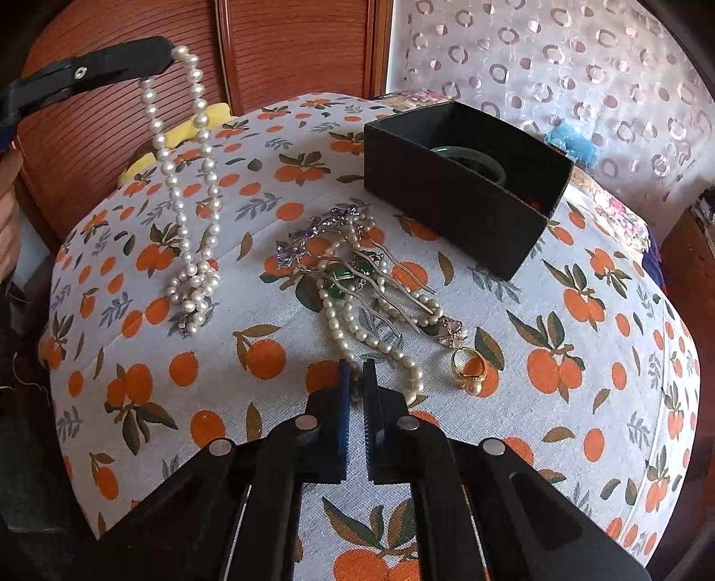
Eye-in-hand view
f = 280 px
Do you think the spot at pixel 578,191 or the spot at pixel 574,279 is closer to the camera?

The spot at pixel 574,279

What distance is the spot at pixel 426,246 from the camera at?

About 17.2 centimeters

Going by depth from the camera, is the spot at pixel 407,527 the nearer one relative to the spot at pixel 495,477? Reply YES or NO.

NO

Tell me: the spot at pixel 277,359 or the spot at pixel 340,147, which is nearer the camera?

The spot at pixel 277,359

